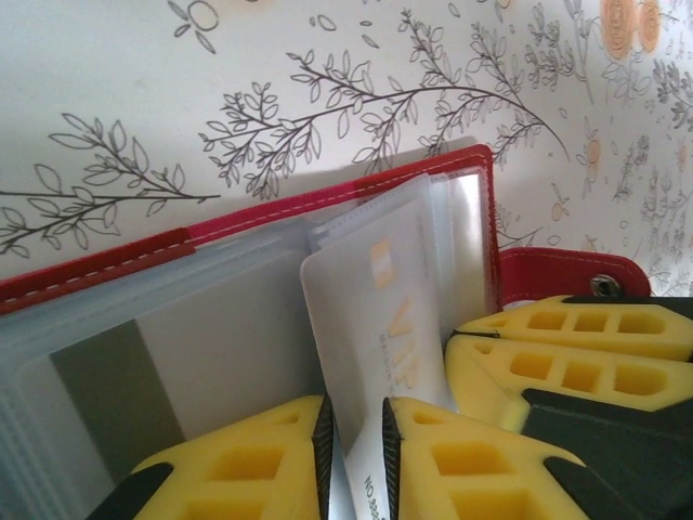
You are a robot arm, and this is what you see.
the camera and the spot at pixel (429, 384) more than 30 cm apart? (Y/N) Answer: N
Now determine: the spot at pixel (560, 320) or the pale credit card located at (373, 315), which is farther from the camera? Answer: the spot at pixel (560, 320)
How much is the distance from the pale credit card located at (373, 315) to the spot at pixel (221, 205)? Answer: around 4.2 cm
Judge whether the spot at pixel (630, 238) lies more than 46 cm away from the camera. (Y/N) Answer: N
